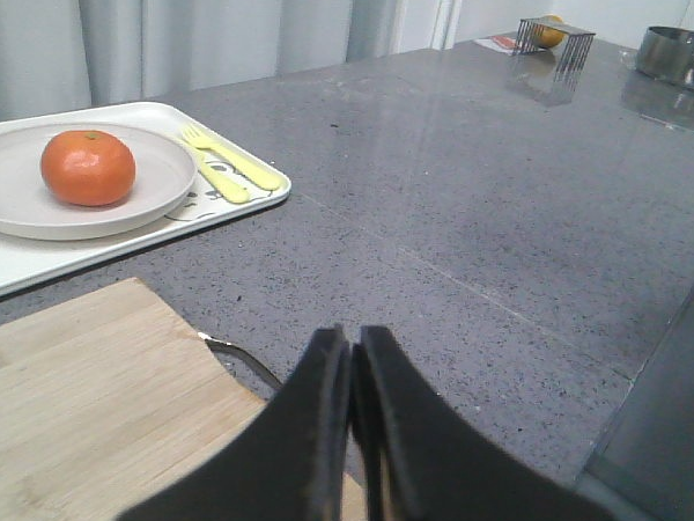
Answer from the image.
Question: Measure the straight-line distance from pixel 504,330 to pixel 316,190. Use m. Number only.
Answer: 0.246

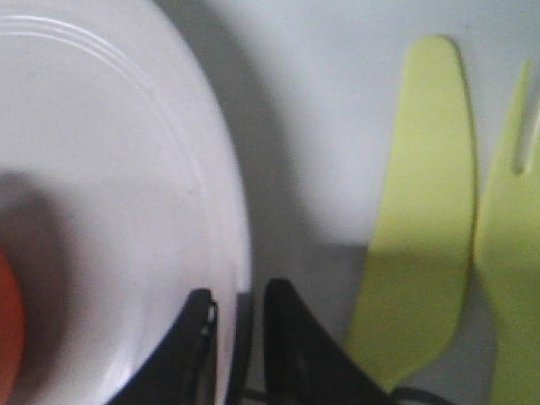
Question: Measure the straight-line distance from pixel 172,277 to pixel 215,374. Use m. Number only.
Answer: 0.048

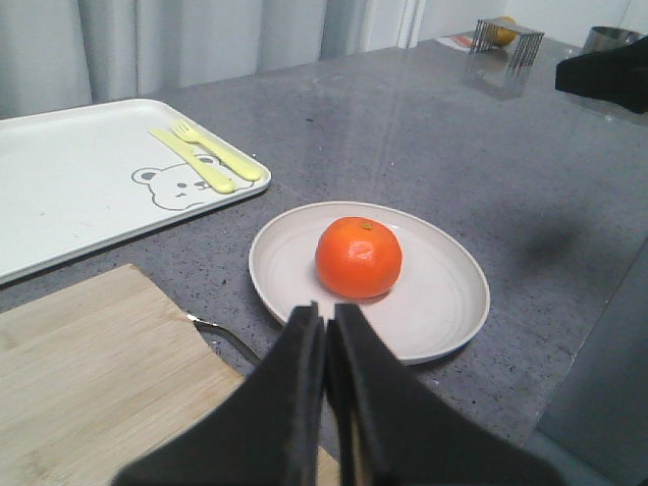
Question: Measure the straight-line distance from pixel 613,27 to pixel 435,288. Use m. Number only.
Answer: 1.220

